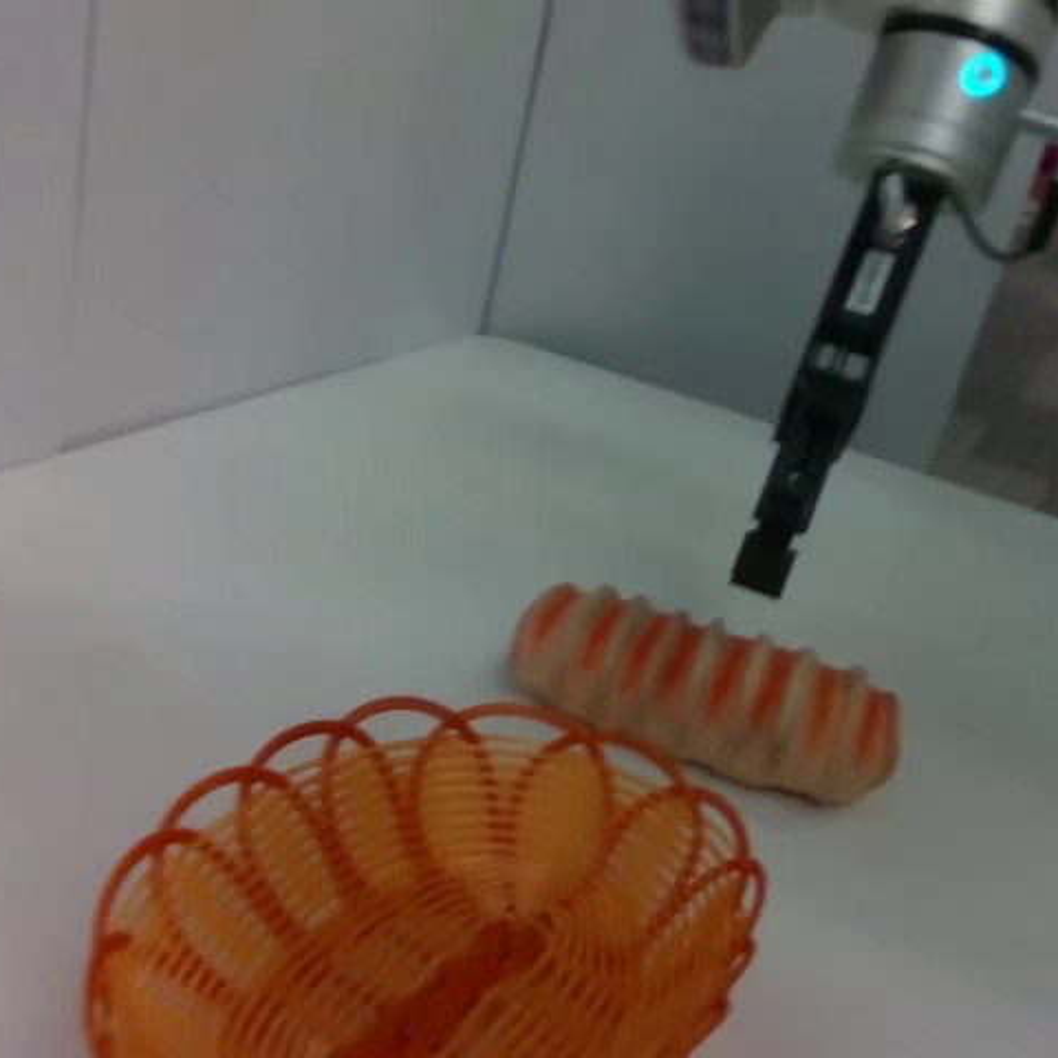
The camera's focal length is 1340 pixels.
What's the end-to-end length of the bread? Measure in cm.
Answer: ~13.4 cm
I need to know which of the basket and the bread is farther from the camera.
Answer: The bread
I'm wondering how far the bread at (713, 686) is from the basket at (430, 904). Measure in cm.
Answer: ~13.8 cm
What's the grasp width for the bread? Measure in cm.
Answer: ~4.8 cm
